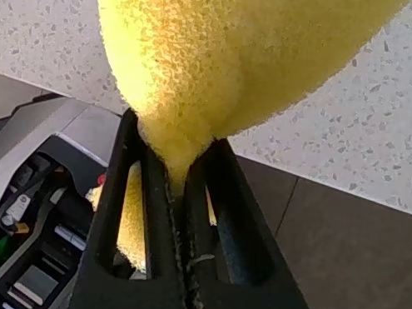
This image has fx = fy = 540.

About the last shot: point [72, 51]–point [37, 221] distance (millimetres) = 855
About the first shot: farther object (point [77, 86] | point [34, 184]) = point [34, 184]
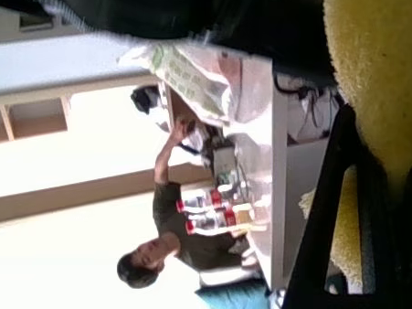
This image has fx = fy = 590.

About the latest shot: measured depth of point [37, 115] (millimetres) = 4548
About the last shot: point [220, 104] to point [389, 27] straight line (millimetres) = 1808
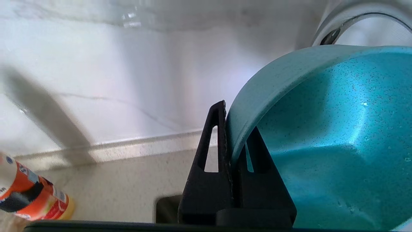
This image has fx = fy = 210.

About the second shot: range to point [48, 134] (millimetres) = 4641
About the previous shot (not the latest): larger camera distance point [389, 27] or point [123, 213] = point [123, 213]
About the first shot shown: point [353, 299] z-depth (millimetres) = 1251
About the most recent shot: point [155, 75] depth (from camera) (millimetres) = 332
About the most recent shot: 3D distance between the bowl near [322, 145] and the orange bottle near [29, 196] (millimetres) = 363
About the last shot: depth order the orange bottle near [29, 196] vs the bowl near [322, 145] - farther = orange bottle
